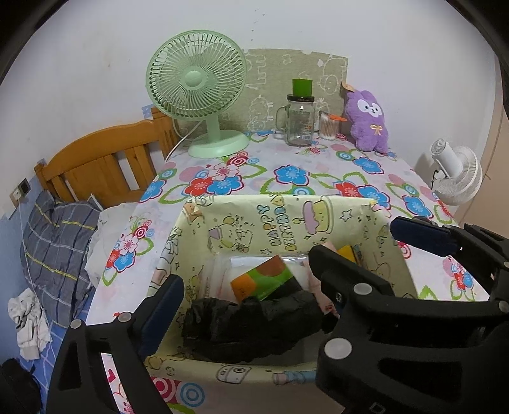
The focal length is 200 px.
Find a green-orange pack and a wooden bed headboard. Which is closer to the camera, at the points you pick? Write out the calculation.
Green-orange pack: pixel (264, 280), depth ~ 16.6 cm
Wooden bed headboard: pixel (102, 159), depth ~ 57.2 cm
Comparison: 16.6 < 57.2
Answer: green-orange pack
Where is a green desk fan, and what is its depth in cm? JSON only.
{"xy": [200, 96], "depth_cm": 32.3}
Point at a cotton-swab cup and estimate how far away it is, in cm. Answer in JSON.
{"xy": [329, 127], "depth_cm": 50.9}
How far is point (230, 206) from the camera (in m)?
0.19
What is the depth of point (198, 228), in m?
0.19
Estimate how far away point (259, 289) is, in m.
0.16
